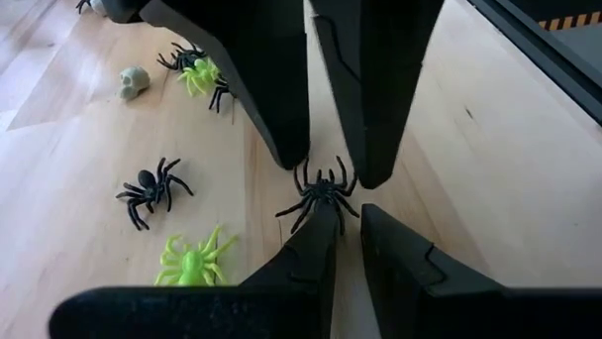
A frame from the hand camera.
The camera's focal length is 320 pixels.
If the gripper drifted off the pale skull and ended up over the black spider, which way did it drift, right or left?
Right.
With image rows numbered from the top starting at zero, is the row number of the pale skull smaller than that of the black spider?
Yes.
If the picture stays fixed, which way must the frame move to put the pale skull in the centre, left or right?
Left.
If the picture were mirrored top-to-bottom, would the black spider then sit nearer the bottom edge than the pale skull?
No.
